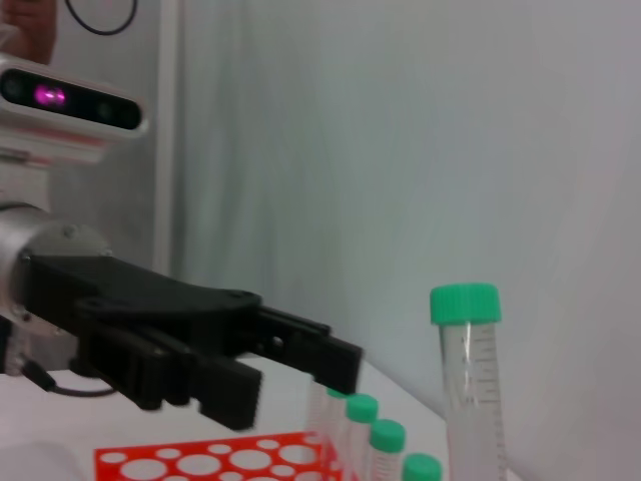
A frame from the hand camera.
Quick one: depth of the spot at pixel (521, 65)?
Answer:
About 56.7 cm.
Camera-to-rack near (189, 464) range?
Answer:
About 42.5 cm.
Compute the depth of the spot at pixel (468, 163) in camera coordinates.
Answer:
About 63.6 cm.
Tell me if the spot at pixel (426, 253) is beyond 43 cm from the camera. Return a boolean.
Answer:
True
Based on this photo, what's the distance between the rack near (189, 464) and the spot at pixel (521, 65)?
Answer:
About 44.4 cm.
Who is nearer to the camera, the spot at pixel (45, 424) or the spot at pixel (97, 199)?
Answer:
The spot at pixel (45, 424).
